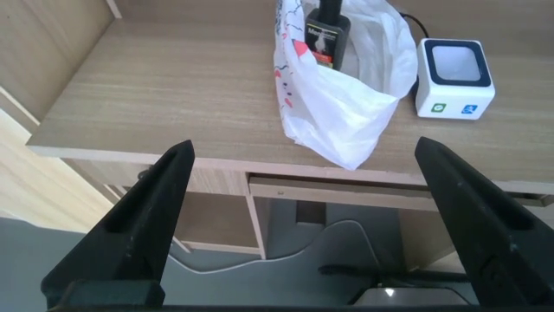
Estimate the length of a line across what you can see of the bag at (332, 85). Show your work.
True size: about 17.9 cm
Opposite edges: (276, 85), (412, 85)
Size in the image = 412 - 276 = 136 px
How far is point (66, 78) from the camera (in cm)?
47.8
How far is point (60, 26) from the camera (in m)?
0.457
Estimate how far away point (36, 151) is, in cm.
40.7
